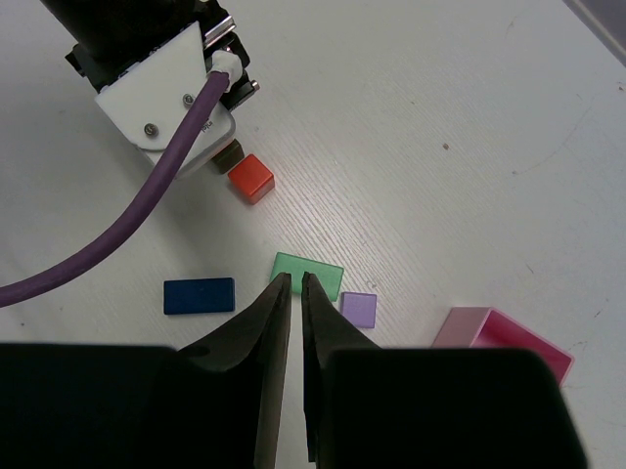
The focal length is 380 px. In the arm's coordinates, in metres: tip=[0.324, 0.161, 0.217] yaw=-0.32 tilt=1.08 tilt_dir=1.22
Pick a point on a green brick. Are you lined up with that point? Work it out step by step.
Green brick: at (329, 274)
Going straight down, the gripper lands at: (293, 301)
Offset right in the image ≈ 0.029 m
Offset up in the image ≈ 0.022 m
Image right, in the arm's axes = (cos(yaw), sin(yaw)) = (cos(-0.32), sin(-0.32)) = (0.949, -0.315)
Image up, in the arm's axes = (-sin(yaw), cos(yaw)) = (0.315, 0.949)
Move = offset right * image right + offset up * image up = 0.029 * (0.949, -0.315) + 0.022 * (0.315, 0.949) = (0.034, 0.012) m
Goal = tip + move = (0.324, 0.161) + (0.034, 0.012) = (0.358, 0.173) m
Length of the move = sqrt(0.034^2 + 0.012^2) = 0.036 m
Lined up (within 0.02 m)? 0.036 >= 0.02, so no
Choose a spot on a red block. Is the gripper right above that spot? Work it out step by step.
Red block: at (252, 180)
Going straight down, the gripper lands at: (293, 301)
Offset right in the image ≈ -0.037 m
Offset up in the image ≈ 0.103 m
Image right, in the arm's axes = (cos(yaw), sin(yaw)) = (cos(-0.32), sin(-0.32)) = (0.949, -0.315)
Image up, in the arm's axes = (-sin(yaw), cos(yaw)) = (0.315, 0.949)
Move = offset right * image right + offset up * image up = -0.037 * (0.949, -0.315) + 0.103 * (0.315, 0.949) = (-0.003, 0.109) m
Goal = tip + move = (0.324, 0.161) + (-0.003, 0.109) = (0.321, 0.270) m
Length of the move = sqrt((-0.003)^2 + 0.109^2) = 0.109 m
Lined up (within 0.02 m)? 0.109 >= 0.02, so no
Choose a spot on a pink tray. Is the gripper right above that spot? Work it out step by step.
Pink tray: at (468, 326)
Going straight down, the gripper lands at: (293, 301)
Offset right in the image ≈ 0.138 m
Offset up in the image ≈ -0.021 m
Image right, in the arm's axes = (cos(yaw), sin(yaw)) = (cos(-0.32), sin(-0.32)) = (0.949, -0.315)
Image up, in the arm's axes = (-sin(yaw), cos(yaw)) = (0.315, 0.949)
Move = offset right * image right + offset up * image up = 0.138 * (0.949, -0.315) + (-0.021) * (0.315, 0.949) = (0.124, -0.063) m
Goal = tip + move = (0.324, 0.161) + (0.124, -0.063) = (0.448, 0.098) m
Length of the move = sqrt(0.124^2 + (-0.063)^2) = 0.139 m
Lined up (within 0.02 m)? 0.139 >= 0.02, so no
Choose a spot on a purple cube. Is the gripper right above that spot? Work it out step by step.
Purple cube: at (357, 305)
Going straight down, the gripper lands at: (293, 301)
Offset right in the image ≈ 0.057 m
Offset up in the image ≈ -0.003 m
Image right, in the arm's axes = (cos(yaw), sin(yaw)) = (cos(-0.32), sin(-0.32)) = (0.949, -0.315)
Image up, in the arm's axes = (-sin(yaw), cos(yaw)) = (0.315, 0.949)
Move = offset right * image right + offset up * image up = 0.057 * (0.949, -0.315) + (-0.003) * (0.315, 0.949) = (0.053, -0.021) m
Goal = tip + move = (0.324, 0.161) + (0.053, -0.021) = (0.377, 0.140) m
Length of the move = sqrt(0.053^2 + (-0.021)^2) = 0.057 m
Lined up (within 0.02 m)? 0.057 >= 0.02, so no
